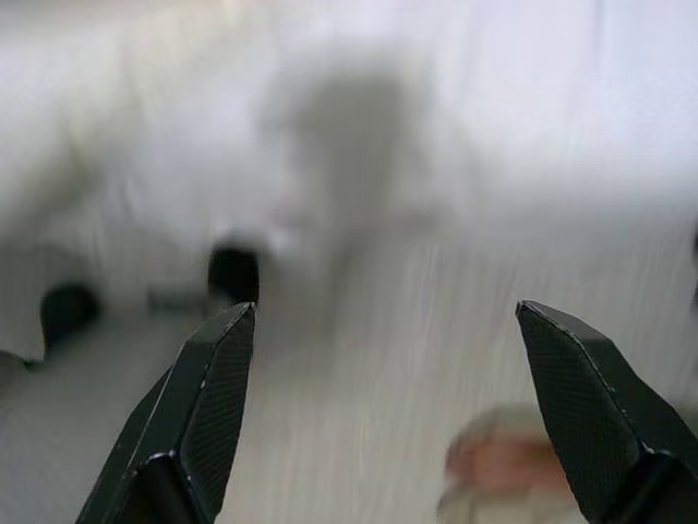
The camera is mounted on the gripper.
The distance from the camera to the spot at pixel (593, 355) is 3 inches.
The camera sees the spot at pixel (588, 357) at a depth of 3 inches.
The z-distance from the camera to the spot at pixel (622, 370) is 3 inches.
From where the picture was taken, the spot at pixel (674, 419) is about 3 inches away.
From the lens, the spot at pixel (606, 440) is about 3 inches away.
